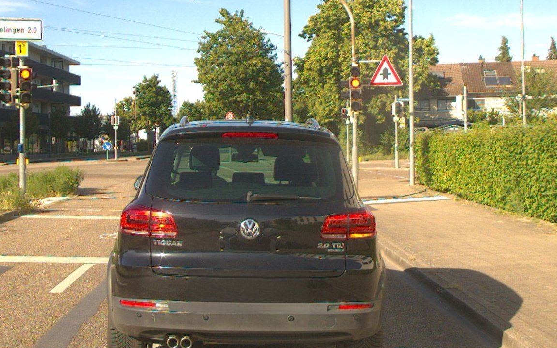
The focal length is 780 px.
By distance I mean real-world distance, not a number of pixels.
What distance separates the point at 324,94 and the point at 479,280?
41614 millimetres

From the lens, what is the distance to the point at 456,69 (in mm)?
76171

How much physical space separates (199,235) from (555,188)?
395 inches

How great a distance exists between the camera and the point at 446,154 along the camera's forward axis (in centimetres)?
2015

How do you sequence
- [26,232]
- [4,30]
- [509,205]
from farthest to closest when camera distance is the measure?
[4,30] > [509,205] > [26,232]

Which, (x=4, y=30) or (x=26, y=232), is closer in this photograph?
(x=26, y=232)

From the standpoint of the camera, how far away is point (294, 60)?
5364 centimetres

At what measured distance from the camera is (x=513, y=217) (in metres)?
14.4

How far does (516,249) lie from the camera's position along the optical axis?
10.3 m

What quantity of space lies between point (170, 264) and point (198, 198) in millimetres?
408

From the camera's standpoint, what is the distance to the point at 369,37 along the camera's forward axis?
4940 cm

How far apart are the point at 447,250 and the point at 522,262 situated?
1460mm

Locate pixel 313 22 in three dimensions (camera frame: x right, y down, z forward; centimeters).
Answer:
(231, -938, 5055)

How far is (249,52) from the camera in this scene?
65.8 meters

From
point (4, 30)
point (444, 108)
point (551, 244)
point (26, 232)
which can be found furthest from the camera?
point (444, 108)

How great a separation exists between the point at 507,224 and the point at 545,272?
4.78 metres

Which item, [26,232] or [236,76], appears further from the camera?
[236,76]

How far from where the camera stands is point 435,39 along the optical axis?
168ft

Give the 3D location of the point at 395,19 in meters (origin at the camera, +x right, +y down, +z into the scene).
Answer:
(7.51, -9.51, 50.29)

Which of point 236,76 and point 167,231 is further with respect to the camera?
point 236,76

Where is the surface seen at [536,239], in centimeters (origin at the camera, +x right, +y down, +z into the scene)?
(368, 89, 1132)

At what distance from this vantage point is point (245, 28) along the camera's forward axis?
222 ft

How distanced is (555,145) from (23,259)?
338 inches
